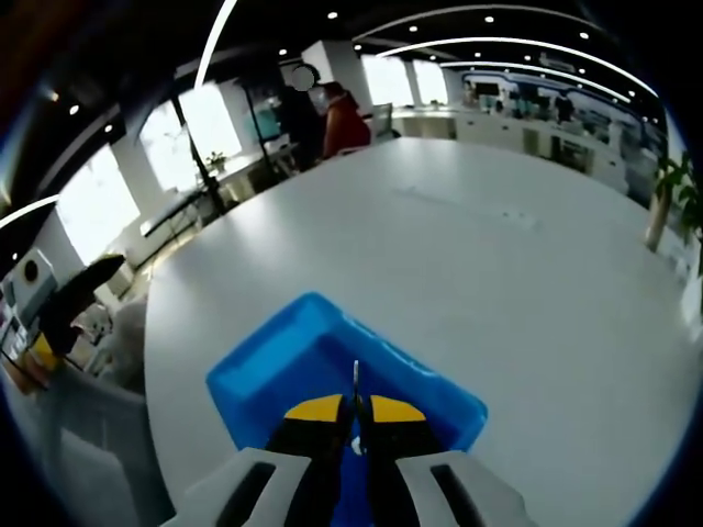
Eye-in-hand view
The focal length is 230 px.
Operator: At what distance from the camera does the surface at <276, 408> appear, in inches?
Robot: 6.8 in.
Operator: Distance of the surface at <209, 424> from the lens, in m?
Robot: 0.168 m.
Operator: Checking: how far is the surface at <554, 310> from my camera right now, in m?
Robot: 0.179 m.
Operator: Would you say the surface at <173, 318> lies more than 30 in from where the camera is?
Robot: No.
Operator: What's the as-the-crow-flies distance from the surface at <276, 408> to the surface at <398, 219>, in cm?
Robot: 32.1 cm.
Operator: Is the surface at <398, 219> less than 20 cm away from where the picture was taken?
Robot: No.
